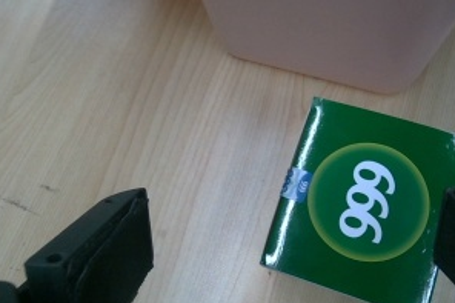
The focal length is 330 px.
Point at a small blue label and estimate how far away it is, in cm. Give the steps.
Location: (297, 185)
Opposite edges: (292, 198), (301, 169)
Apparent size = sqrt((301 - 292)^2 + (198 - 169)^2) = 30 px
Real size: about 1.4 cm
Depth = focal length * real size / apparent size = 330 * 1.4 / 30 = 15.4 cm
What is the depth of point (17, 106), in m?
0.269
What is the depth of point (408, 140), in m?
0.153
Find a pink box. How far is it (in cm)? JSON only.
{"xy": [340, 39], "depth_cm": 19.3}
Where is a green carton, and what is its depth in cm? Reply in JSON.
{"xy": [368, 208], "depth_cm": 14.9}
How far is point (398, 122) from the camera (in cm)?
15.5
